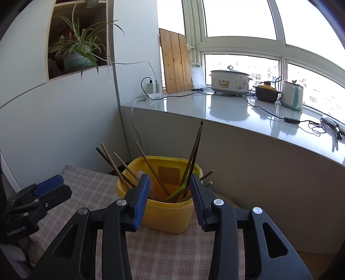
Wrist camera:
Give me the range from the camera to the spot at pixel (101, 130). (Unit: m)
0.541

What depth would a depth sensor at the camera report for the dark pot at (267, 92) in m?
0.560

The flowered cooker at (229, 82) is how far from the camera in m?
0.627

